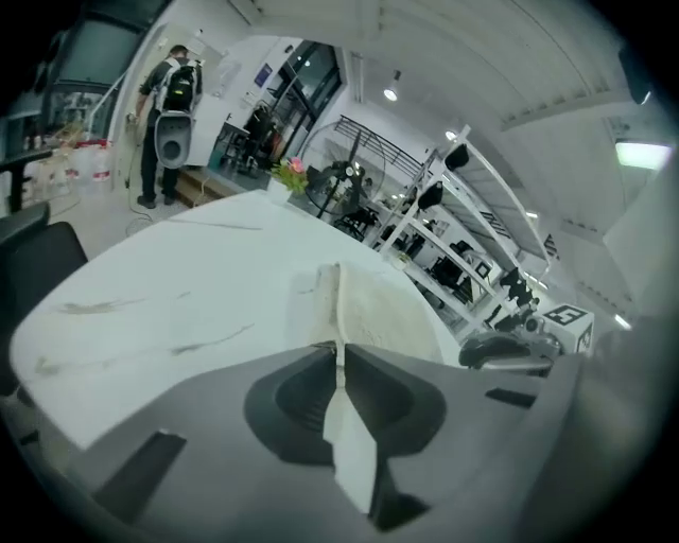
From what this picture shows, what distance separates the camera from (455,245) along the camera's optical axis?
8.248 ft

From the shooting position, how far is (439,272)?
8.000 feet

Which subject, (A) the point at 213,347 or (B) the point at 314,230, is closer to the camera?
(A) the point at 213,347

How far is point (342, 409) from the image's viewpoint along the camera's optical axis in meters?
0.113

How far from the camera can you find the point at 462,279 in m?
2.481

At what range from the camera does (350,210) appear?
1.435m

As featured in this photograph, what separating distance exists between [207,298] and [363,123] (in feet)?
26.052

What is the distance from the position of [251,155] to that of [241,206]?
12.800 feet

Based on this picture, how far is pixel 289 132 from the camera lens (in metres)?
4.033

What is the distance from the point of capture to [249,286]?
0.174 m

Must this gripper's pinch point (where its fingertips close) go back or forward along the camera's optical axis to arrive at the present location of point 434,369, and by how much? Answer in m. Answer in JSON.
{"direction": "back", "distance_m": 0.047}

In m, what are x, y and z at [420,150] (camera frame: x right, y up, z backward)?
(3.318, 4.801, -5.241)

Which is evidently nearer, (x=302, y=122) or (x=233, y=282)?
(x=233, y=282)

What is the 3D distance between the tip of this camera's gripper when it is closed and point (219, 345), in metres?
0.105

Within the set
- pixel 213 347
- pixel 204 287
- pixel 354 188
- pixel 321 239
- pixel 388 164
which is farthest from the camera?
pixel 388 164

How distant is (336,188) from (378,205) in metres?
1.413

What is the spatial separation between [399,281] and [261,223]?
0.467 meters

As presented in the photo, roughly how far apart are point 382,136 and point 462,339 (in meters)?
7.300

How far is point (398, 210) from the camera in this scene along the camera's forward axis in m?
1.735

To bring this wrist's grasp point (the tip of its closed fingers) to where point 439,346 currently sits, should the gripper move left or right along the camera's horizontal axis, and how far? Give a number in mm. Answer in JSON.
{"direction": "right", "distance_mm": 221}

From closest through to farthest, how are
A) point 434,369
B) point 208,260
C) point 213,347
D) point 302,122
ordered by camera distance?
point 434,369, point 213,347, point 208,260, point 302,122

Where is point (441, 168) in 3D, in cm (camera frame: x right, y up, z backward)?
(82.6, 80.4, -103.6)

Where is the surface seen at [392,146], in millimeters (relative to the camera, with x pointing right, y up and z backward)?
(2163, 4952, -5465)

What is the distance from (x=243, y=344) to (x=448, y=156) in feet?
5.268

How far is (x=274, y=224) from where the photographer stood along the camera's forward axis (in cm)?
35.3

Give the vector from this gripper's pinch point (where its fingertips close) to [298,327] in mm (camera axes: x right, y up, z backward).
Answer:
(-53, -13, -58)

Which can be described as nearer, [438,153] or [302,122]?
[438,153]
